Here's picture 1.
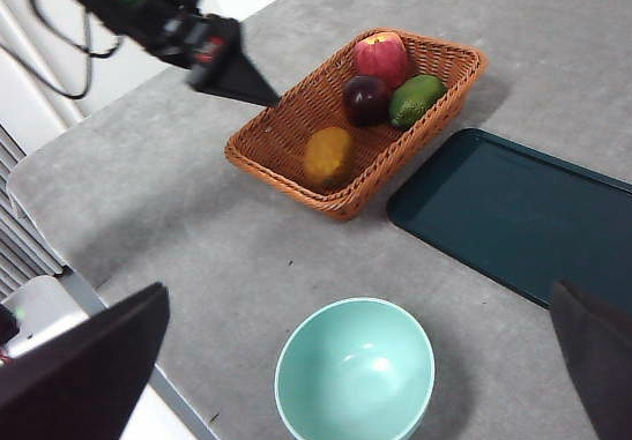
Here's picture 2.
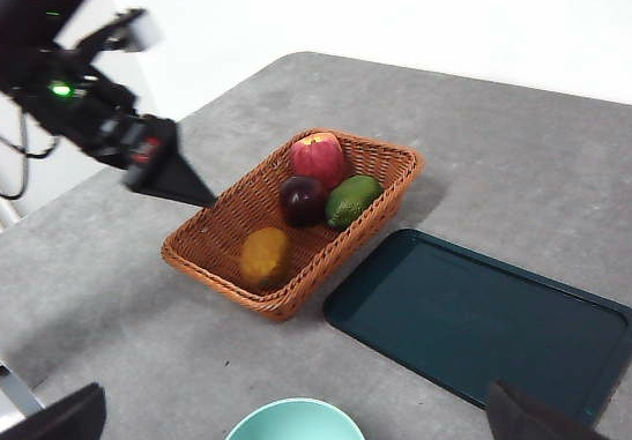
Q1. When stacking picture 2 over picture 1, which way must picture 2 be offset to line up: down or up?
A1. up

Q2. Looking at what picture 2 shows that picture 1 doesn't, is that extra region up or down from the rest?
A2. up

